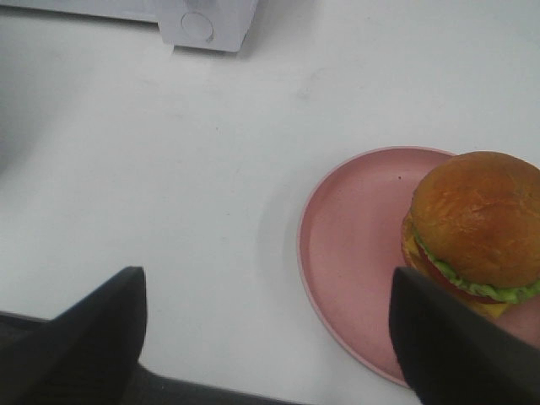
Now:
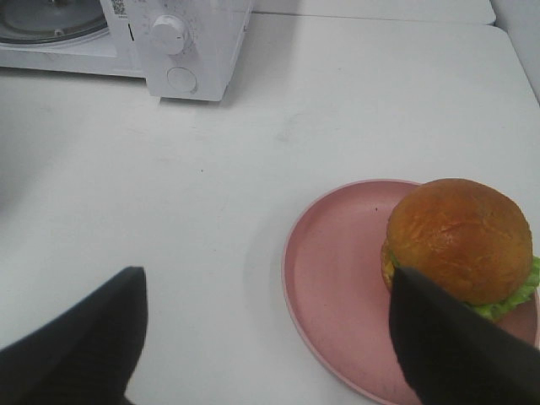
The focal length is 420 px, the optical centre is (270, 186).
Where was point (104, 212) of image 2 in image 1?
[115, 168]
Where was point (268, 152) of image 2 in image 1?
[287, 110]
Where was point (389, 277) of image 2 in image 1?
[409, 252]
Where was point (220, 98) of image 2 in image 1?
[238, 48]
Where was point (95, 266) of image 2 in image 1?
[106, 224]
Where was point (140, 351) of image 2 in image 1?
on the gripper
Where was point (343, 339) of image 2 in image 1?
[357, 313]
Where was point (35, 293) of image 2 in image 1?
[46, 249]
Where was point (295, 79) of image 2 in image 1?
[320, 30]
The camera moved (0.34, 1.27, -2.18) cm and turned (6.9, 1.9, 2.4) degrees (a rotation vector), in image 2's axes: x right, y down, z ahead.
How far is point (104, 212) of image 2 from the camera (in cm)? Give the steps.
In image 1: (115, 168)
Lens distortion: small
With the camera's turn undone = (115, 168) rotated by (-6.9, -1.9, -2.4) degrees = (99, 226)
Disparity in y = 226 − 212 = 14 px
Pixels from centre = 226 − 186 = 40 px
Depth = (focal length × move down − pixels from centre × move ahead) / disparity = (420 × 1.27 − 40 × (-2.18)) / 14 = (533.4 − (-87.2)) / 14 = 620.6 / 14 = 44.3 cm
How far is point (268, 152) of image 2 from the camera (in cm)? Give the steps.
In image 1: (287, 110)
Lens distortion: small
With the camera's turn undone = (287, 110) rotated by (-6.9, -1.9, -2.4) degrees = (271, 161)
Disparity in y = 161 − 152 = 9 px, too small to triangulate
Depth by eye ≈ 49.1 cm
